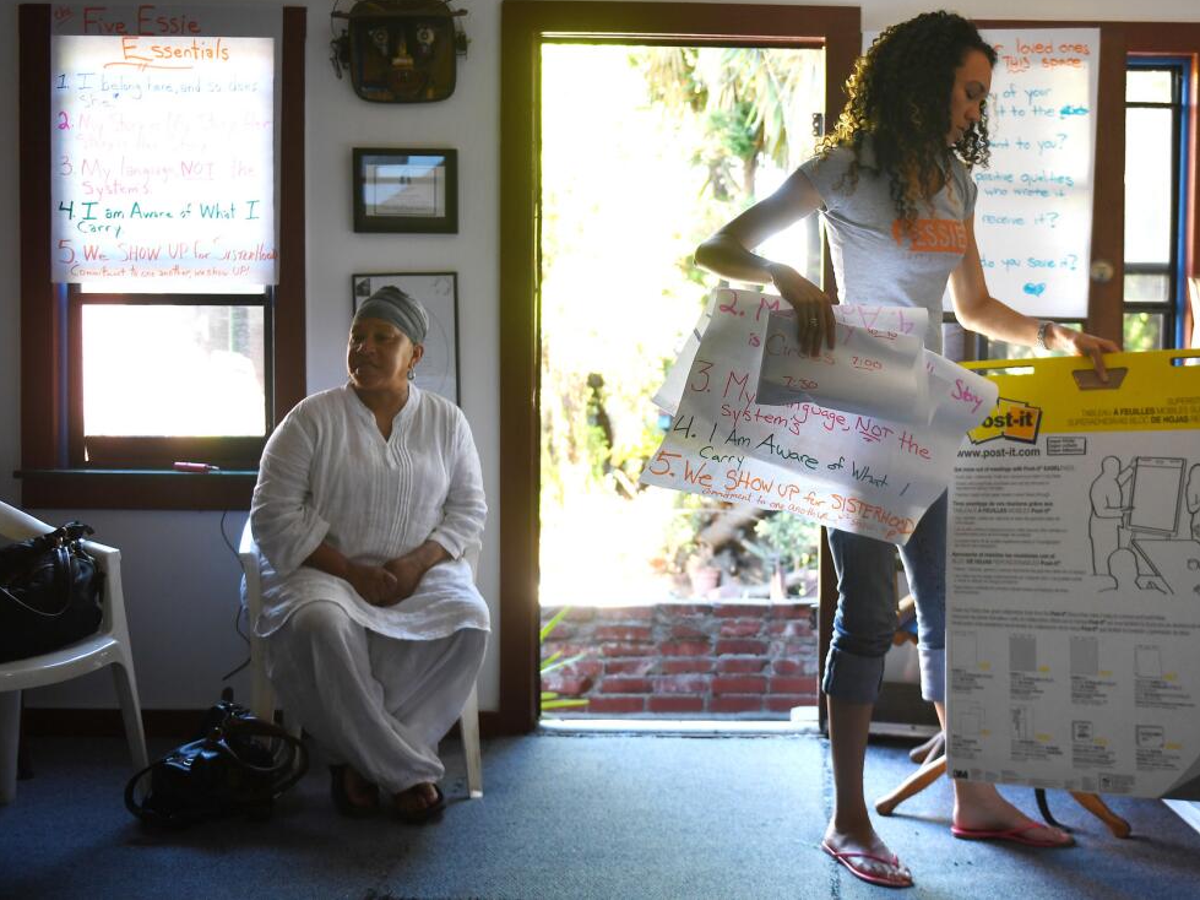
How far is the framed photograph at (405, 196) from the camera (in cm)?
317.0
